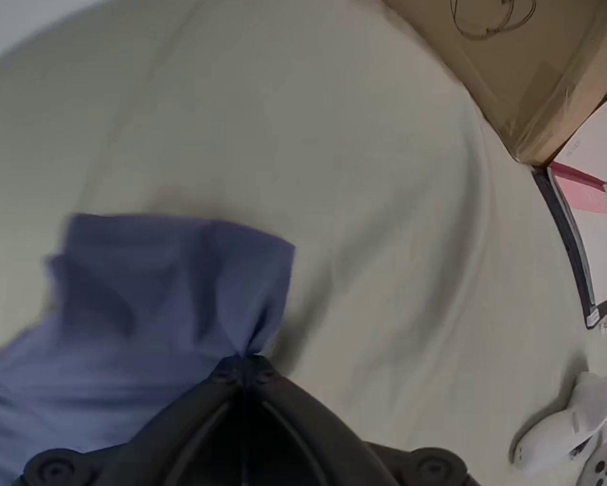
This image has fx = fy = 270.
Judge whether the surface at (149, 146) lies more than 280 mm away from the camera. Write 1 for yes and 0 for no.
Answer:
0
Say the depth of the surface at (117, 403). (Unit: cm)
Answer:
Roughly 10.5 cm from the viewpoint.
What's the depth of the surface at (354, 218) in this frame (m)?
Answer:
That's 0.167 m.
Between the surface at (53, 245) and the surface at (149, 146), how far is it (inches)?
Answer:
It comes to 4.0 in.
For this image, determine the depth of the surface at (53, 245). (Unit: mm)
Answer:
It's roughly 133 mm from the lens.
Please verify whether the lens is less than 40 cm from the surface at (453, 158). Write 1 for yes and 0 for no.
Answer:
1
